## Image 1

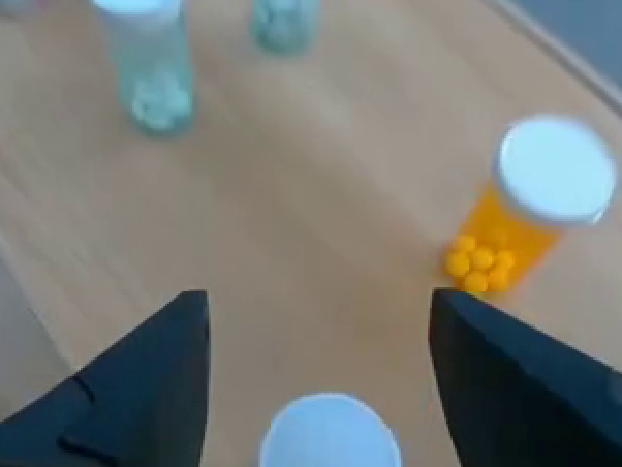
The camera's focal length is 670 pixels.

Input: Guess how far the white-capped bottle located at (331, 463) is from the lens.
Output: In this image, the depth of the white-capped bottle located at (331, 463) is roughly 12.5 cm.
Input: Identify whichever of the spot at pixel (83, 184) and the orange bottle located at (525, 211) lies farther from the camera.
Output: Between the spot at pixel (83, 184) and the orange bottle located at (525, 211), the one lying at greater depth is the spot at pixel (83, 184).
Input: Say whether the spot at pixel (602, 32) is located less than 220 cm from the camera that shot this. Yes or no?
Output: Yes.
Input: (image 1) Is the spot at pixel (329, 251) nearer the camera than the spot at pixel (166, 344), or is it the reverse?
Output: In the comparison between the spot at pixel (329, 251) and the spot at pixel (166, 344), the closer to the camera is the spot at pixel (166, 344).
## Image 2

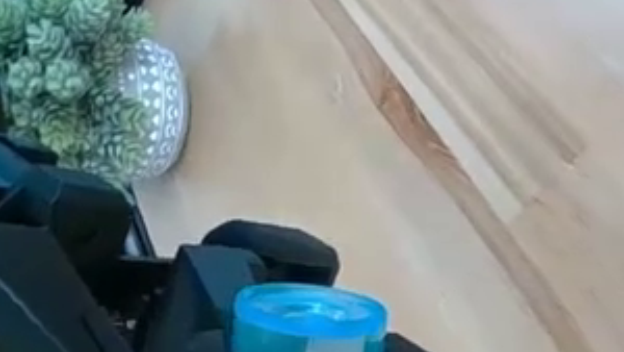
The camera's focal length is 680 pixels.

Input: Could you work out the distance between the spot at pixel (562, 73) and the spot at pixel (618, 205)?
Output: Going straight from the spot at pixel (562, 73) to the spot at pixel (618, 205) covers 4.8 cm.
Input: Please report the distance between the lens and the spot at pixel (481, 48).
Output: The spot at pixel (481, 48) appears at a camera distance of 26.4 cm.
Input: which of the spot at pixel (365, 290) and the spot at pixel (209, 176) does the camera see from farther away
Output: Out of the spot at pixel (365, 290) and the spot at pixel (209, 176), the one further from the camera is the spot at pixel (209, 176).
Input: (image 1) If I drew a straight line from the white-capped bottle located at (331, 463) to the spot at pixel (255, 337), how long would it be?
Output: The real-world distance between the white-capped bottle located at (331, 463) and the spot at pixel (255, 337) is approximately 7.6 cm.
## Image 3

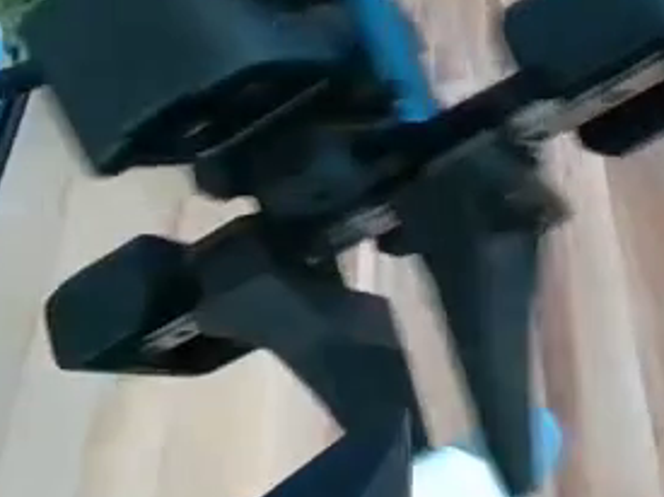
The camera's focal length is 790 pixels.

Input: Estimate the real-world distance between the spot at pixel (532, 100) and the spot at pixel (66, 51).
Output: The distance of the spot at pixel (532, 100) from the spot at pixel (66, 51) is about 10.1 cm.
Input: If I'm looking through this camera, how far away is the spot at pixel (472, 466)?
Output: The distance from the camera to the spot at pixel (472, 466) is 17.4 cm.
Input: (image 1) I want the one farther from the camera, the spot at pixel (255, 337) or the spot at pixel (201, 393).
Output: Of the pair the spot at pixel (255, 337) and the spot at pixel (201, 393), the one farther out is the spot at pixel (255, 337).
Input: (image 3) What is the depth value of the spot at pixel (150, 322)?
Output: From where the picture was taken, the spot at pixel (150, 322) is about 22.9 cm away.
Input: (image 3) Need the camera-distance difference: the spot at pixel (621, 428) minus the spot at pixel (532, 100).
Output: The spot at pixel (621, 428) is more remote from the camera than the spot at pixel (532, 100) by 12.9 cm.
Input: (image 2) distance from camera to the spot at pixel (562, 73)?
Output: Relative to the camera, the spot at pixel (562, 73) sits at a depth of 23.7 cm.
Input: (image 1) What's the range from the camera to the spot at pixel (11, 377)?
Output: Relative to the camera, the spot at pixel (11, 377) sits at a depth of 23.0 cm.
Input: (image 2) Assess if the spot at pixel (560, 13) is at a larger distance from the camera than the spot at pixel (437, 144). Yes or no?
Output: No.
